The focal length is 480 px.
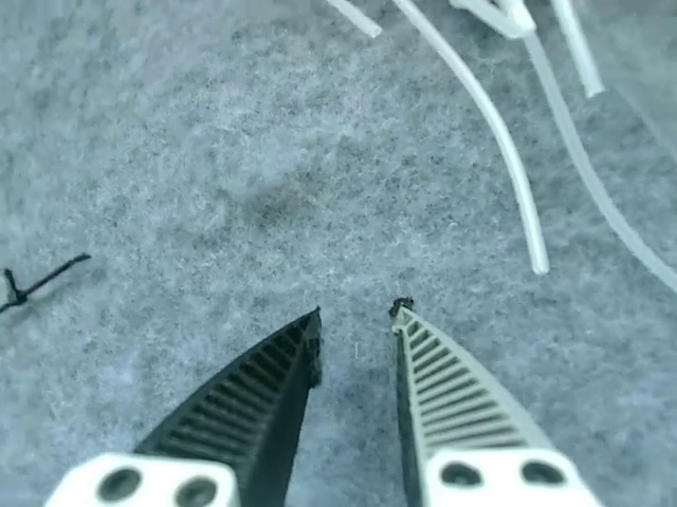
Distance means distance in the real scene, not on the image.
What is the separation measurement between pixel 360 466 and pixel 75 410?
99mm

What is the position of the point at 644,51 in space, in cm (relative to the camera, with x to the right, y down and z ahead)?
(7.3, -4.8, 11.3)

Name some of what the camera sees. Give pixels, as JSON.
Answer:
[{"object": "cable tie", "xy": [21, 298]}]

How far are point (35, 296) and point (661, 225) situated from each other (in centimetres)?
19.0

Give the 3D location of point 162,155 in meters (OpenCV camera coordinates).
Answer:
(-0.055, -0.030, 0.151)

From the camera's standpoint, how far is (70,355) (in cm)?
16.2

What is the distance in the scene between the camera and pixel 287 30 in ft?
0.456

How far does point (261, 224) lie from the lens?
141mm

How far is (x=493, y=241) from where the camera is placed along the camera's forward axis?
0.400 feet

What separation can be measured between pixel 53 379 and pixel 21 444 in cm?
2.9

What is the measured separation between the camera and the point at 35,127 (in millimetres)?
166

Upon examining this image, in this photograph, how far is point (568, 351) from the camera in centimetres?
11.7

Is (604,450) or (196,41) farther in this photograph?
(196,41)

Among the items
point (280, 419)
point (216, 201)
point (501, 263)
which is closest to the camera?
point (280, 419)

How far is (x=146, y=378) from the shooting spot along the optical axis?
153mm

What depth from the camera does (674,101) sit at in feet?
0.364

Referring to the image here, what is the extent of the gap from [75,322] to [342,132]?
0.110 meters
